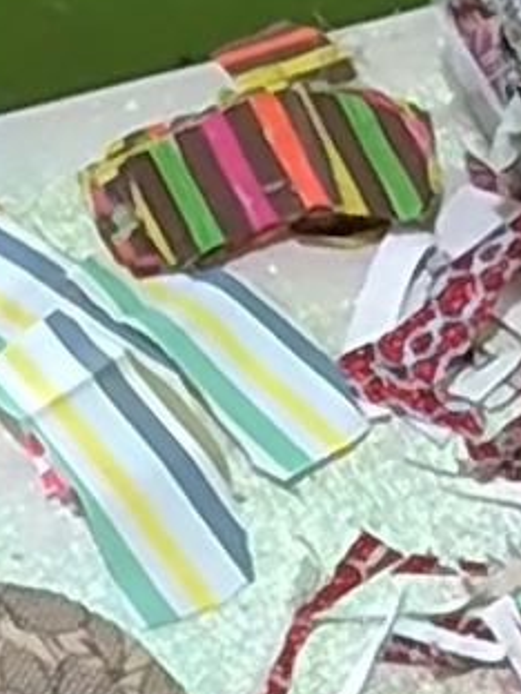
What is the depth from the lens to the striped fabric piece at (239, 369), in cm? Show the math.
Edge pixels: (90, 256), (303, 474)
True span across the view ≈ 12.6 cm
Span in pixels = √((303 - 90)² + (474 - 256)²) = 305 px
Focal length ≈ 1460 px
Depth = focal length · true span / span in pixels = 1460 · 12.6 / 305 = 60.3 cm
